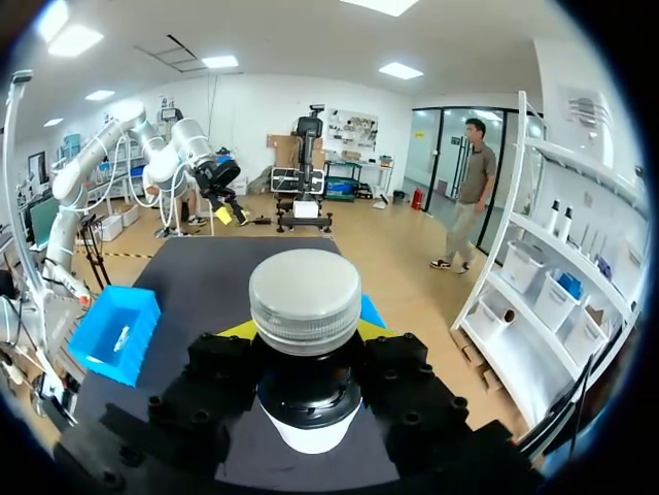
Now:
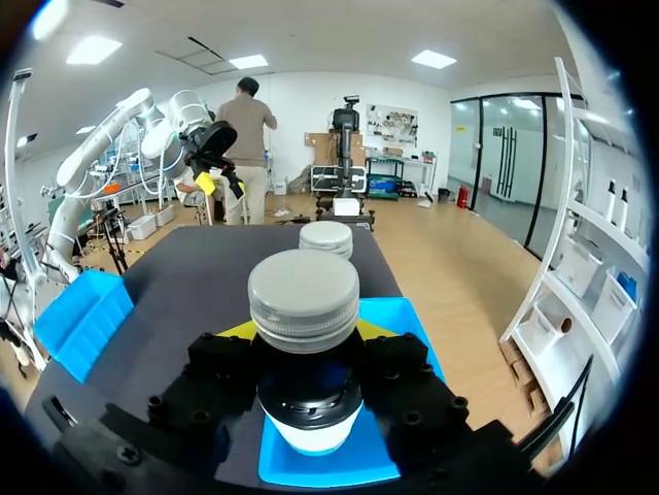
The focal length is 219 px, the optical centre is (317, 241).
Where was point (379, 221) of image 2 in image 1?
[336, 222]
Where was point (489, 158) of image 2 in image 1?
[445, 164]
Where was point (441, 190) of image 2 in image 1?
[396, 192]
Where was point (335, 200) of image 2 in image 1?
[295, 203]
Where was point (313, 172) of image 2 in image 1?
[273, 174]
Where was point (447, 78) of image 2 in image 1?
[411, 88]
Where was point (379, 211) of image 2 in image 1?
[336, 213]
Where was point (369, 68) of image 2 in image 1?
[335, 74]
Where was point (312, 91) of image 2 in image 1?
[278, 93]
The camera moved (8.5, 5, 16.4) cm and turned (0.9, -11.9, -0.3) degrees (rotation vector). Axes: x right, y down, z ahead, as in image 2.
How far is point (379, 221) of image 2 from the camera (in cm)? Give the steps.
Same point in image 1: (336, 222)
Lens distortion: small
Without the rotation = (336, 222) rotated by (-0.9, 11.9, 0.3) degrees = (383, 225)
Disparity in x = 383 − 379 = 4 px, too small to triangulate
Depth by eye ≈ 283.6 cm
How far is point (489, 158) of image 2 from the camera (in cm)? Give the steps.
Same point in image 1: (445, 164)
Lens distortion: too large to triangulate
Depth by eye ≈ 272.4 cm
